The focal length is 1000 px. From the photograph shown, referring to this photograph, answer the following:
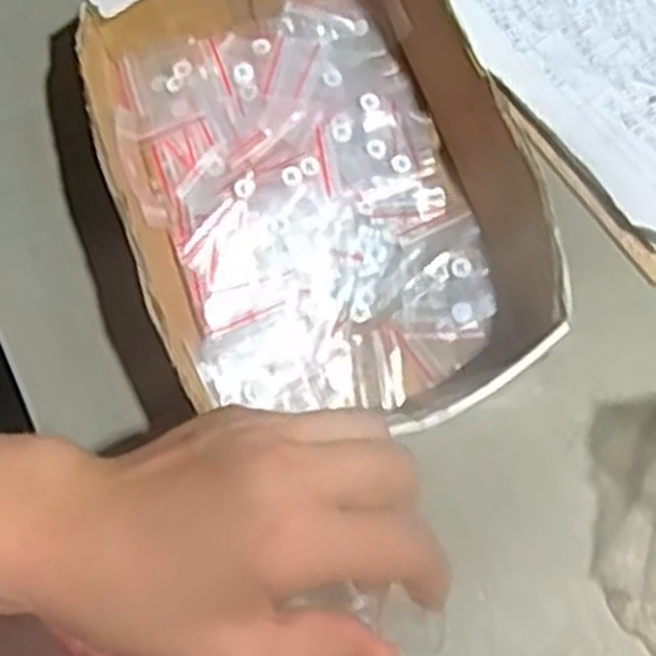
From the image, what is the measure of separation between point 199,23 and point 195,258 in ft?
0.403

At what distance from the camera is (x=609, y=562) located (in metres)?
0.475

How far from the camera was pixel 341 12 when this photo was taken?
522 millimetres

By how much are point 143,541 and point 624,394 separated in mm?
254

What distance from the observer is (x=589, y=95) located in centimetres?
51.7

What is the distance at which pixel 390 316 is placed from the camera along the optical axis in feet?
1.607

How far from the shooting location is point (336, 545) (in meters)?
0.345

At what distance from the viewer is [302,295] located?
0.489 m

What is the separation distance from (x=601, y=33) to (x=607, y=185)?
8.9 cm

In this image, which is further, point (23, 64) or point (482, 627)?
point (23, 64)

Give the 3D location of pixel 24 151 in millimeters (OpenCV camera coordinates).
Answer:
(-156, -92, 517)

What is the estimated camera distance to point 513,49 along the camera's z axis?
52.1 centimetres

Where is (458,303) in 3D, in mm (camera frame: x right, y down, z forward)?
(64, -13, 493)

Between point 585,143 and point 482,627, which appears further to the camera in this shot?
point 585,143

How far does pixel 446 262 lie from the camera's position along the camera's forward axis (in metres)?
0.494

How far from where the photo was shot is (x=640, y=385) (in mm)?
490

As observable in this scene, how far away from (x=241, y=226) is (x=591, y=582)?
232 millimetres

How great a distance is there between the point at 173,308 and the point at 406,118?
5.99 inches

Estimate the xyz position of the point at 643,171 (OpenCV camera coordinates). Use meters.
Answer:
(0.165, -0.082, 0.509)

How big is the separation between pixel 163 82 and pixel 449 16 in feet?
0.491
